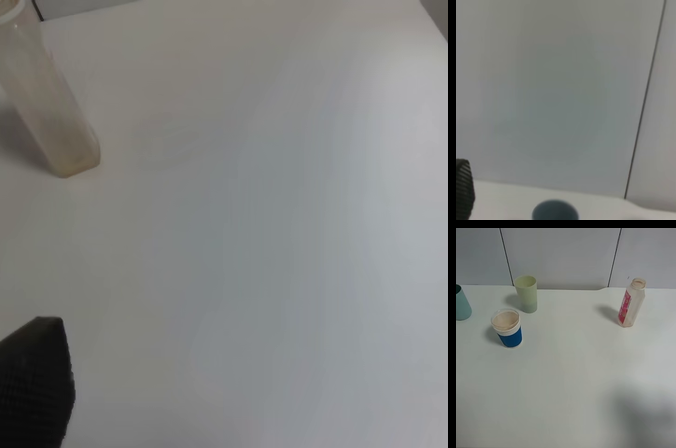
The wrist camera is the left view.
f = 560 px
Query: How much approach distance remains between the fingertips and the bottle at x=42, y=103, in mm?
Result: 337 mm.
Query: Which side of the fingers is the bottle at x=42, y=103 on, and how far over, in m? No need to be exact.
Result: Left: 0.18 m.
